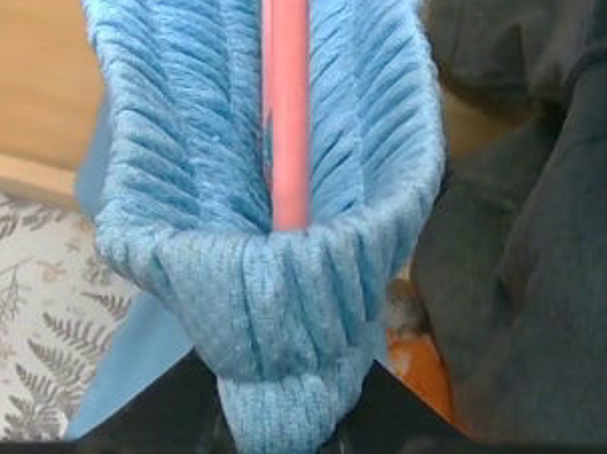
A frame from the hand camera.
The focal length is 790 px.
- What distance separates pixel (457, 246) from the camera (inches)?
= 17.9
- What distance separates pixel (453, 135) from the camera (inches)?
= 21.5
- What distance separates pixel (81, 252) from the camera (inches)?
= 21.2
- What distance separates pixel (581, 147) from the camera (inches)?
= 10.8
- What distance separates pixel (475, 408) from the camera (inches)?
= 15.3
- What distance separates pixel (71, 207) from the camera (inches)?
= 21.3
